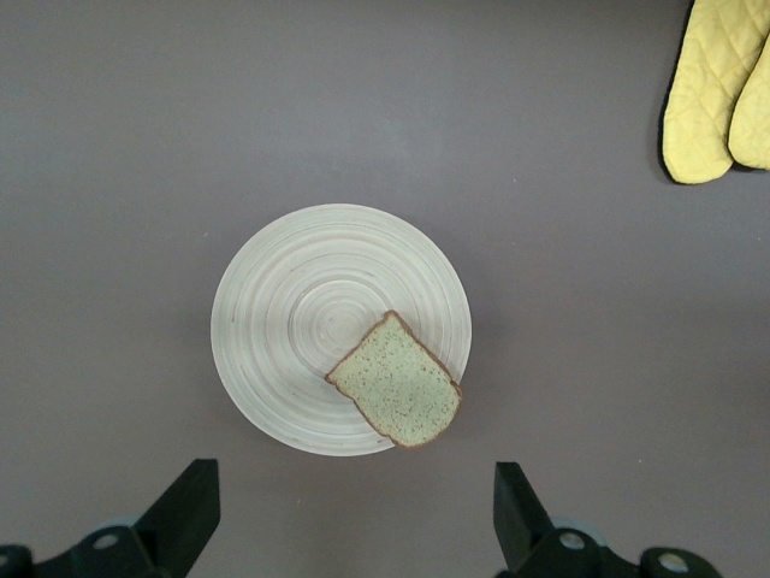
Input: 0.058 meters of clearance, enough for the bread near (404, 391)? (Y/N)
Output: N.
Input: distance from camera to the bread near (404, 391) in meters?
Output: 0.541 meters.
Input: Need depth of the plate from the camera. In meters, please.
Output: 0.552 meters.
